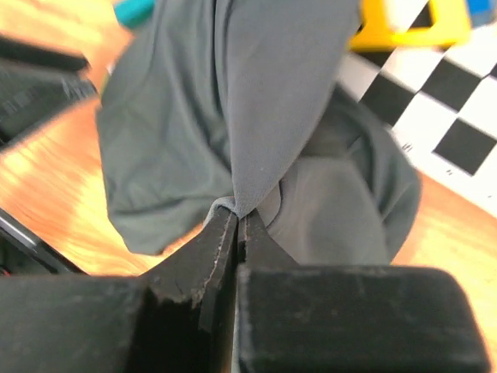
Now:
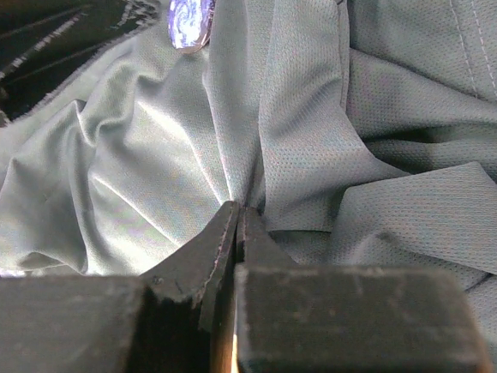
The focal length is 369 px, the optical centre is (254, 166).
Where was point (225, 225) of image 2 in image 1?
on the gripper
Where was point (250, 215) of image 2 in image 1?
on the gripper
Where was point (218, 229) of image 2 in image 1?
on the gripper
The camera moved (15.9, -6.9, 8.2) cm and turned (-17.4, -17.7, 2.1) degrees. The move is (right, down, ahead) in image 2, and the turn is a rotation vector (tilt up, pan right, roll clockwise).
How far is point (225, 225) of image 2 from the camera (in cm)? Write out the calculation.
In image 1: it moves with the camera, so can't triangulate
Depth by eye ≈ 11.6 cm
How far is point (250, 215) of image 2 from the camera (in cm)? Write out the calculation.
In image 1: it moves with the camera, so can't triangulate
Depth by eye ≈ 12.6 cm
